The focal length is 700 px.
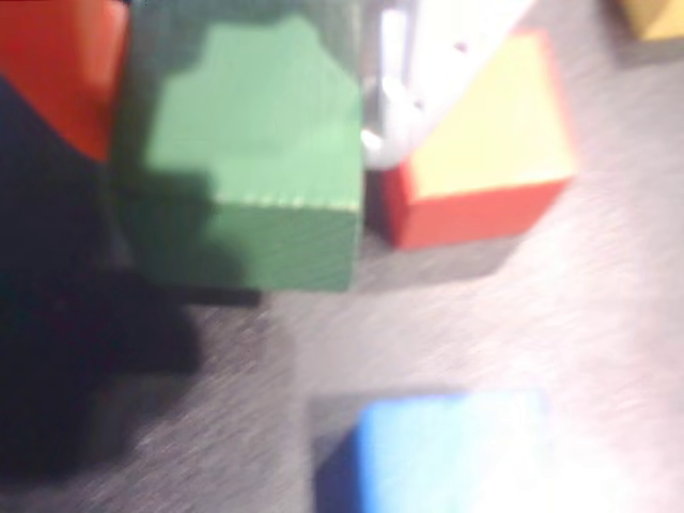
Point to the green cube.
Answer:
(257, 161)

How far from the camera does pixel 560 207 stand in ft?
0.498

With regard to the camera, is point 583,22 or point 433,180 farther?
point 583,22

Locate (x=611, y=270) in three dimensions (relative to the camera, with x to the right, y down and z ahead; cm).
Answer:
(5.3, 0.4, 14.8)

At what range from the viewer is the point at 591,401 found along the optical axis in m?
0.139

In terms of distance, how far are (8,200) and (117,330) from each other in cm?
3.5

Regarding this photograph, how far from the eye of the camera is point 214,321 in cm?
13.7

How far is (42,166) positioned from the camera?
140 mm

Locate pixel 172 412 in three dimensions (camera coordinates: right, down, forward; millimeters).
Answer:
(-37, 30, 130)

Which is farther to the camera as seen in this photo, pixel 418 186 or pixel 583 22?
pixel 583 22

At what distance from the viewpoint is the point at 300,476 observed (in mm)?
130

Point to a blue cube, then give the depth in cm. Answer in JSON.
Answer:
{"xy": [448, 455], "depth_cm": 9.9}

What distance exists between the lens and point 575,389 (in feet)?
0.458

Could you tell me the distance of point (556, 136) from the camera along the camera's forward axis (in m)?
0.126

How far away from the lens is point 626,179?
0.508 ft

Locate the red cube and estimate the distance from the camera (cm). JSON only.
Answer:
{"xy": [480, 170], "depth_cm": 12.2}

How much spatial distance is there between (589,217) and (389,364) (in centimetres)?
5.5

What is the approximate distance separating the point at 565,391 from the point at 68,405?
0.317 ft

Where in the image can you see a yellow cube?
(652, 16)

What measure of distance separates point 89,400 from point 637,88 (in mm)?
139
